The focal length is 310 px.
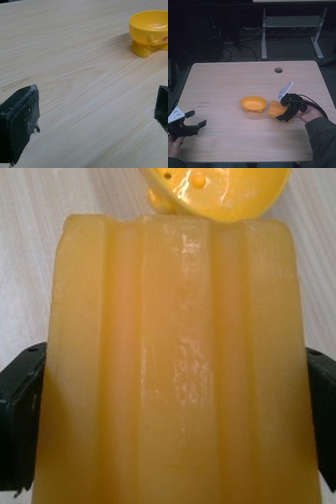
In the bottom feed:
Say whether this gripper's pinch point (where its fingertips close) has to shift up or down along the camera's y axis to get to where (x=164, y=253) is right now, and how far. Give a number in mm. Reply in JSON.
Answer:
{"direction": "up", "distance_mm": 28}

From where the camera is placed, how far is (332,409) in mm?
74

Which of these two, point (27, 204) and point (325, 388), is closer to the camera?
point (325, 388)

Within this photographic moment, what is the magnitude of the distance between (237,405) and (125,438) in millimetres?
28

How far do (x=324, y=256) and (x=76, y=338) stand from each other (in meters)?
0.181

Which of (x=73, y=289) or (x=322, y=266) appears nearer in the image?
(x=73, y=289)

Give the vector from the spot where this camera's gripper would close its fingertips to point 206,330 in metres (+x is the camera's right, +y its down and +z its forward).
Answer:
(0.012, -0.008, -0.035)

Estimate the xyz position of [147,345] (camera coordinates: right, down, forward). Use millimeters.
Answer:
(-5, 2, 75)

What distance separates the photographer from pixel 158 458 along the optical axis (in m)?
0.070

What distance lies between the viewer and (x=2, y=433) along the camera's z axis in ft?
0.198

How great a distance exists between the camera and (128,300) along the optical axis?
78 mm

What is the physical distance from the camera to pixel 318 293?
0.640ft

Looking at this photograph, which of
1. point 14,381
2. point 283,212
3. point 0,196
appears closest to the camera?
point 14,381

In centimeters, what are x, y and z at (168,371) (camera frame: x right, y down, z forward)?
(0.0, 0.9, 7.4)

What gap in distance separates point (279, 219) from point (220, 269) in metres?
0.143

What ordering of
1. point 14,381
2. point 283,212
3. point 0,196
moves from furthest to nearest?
point 283,212
point 0,196
point 14,381

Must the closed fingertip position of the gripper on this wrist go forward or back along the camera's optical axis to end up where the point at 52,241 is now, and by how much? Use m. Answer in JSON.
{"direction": "forward", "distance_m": 0.067}

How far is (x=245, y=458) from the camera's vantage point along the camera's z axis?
73 millimetres

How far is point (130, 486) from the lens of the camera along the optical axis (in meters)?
0.069

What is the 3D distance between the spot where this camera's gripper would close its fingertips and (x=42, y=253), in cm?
11.3

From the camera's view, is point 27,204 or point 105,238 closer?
point 105,238

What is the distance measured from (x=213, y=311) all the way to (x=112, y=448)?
42mm

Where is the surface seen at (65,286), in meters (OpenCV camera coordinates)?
(-0.027, -0.013, 0.077)

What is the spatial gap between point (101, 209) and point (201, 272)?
0.133m

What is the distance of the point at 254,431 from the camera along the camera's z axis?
0.245 ft

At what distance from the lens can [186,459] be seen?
7.1 cm

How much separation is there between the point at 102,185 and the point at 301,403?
0.175m
